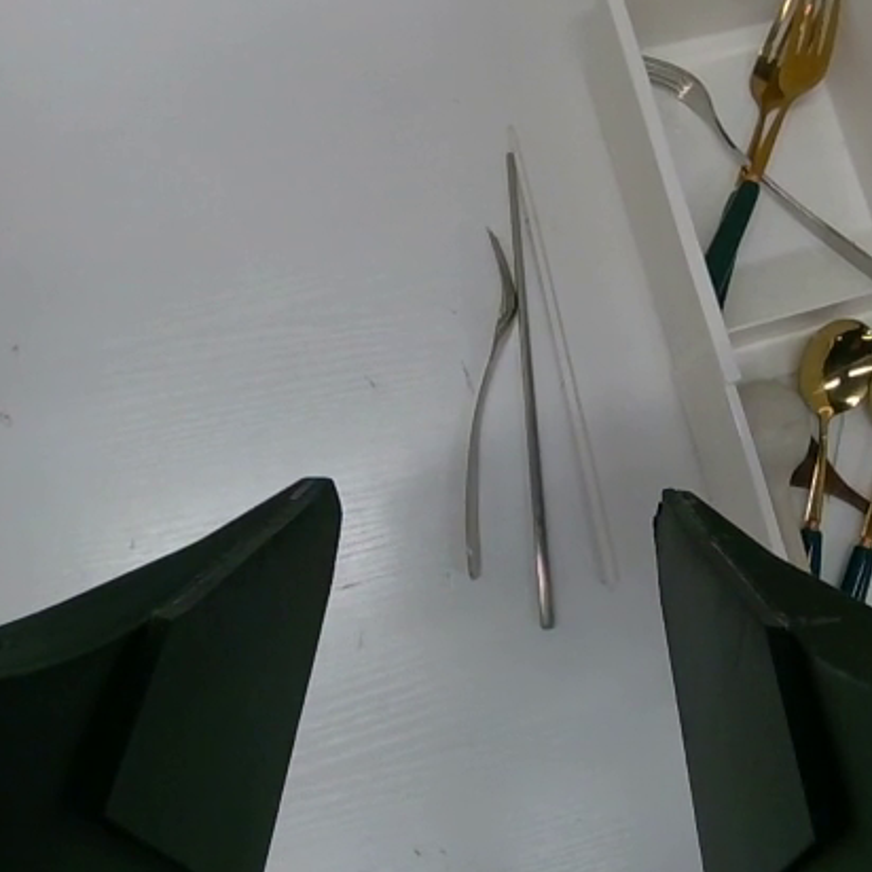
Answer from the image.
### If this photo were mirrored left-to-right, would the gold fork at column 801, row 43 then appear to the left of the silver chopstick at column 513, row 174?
yes

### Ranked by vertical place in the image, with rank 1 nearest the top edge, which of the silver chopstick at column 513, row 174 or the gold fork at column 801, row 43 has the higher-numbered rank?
the silver chopstick

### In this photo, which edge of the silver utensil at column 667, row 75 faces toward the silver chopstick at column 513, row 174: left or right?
left

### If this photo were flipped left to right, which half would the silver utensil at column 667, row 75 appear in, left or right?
left

